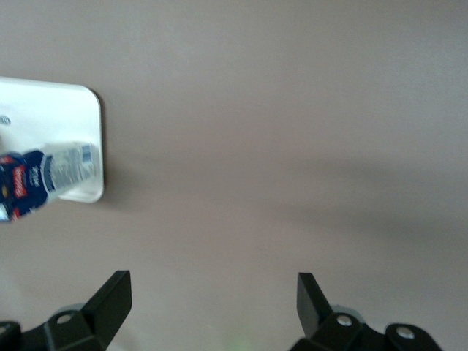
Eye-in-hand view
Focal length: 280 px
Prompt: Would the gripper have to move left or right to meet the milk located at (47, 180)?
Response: The milk located at (47, 180)? left.

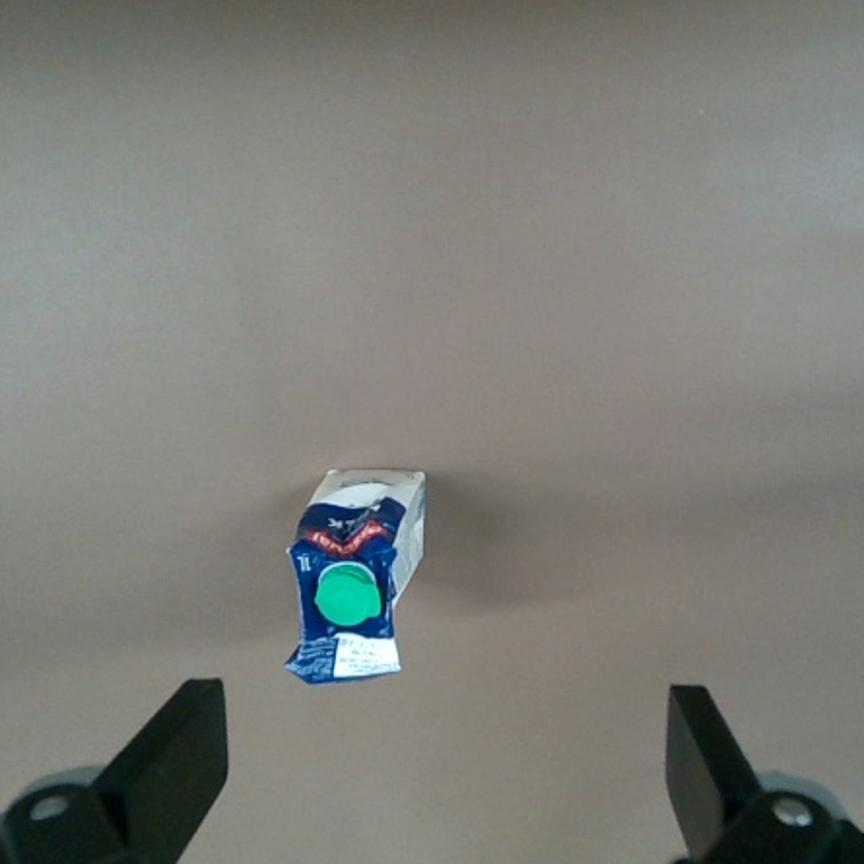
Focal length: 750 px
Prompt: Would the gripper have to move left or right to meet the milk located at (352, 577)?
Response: The milk located at (352, 577)? left.

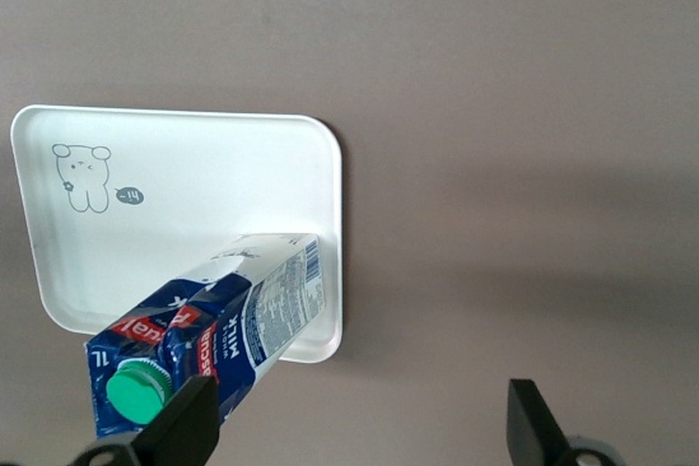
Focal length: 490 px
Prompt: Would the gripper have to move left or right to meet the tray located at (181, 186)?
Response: The tray located at (181, 186)? left.

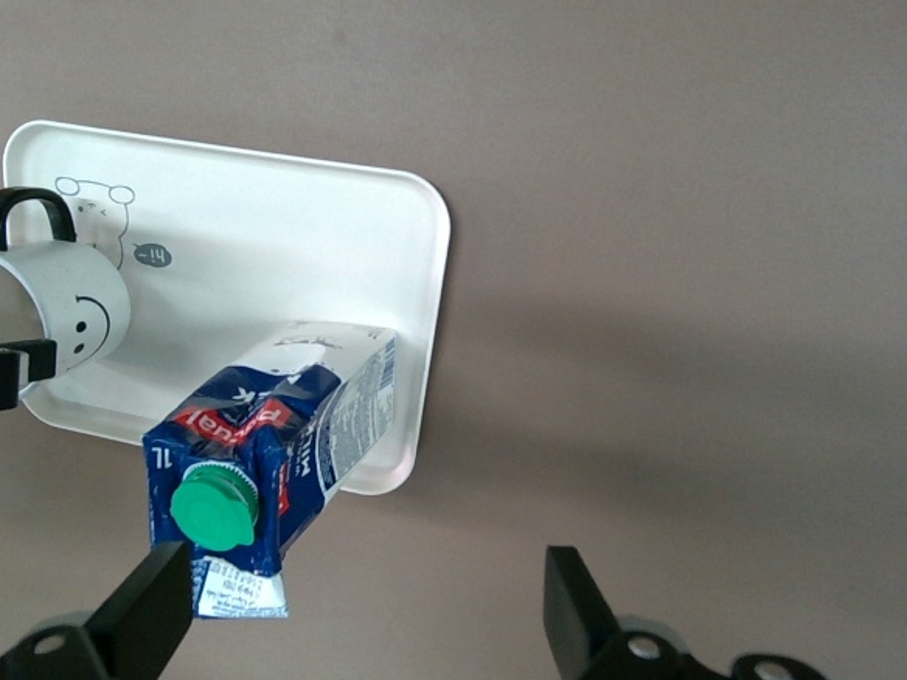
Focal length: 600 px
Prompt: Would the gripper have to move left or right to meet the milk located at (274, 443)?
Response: The milk located at (274, 443)? left.

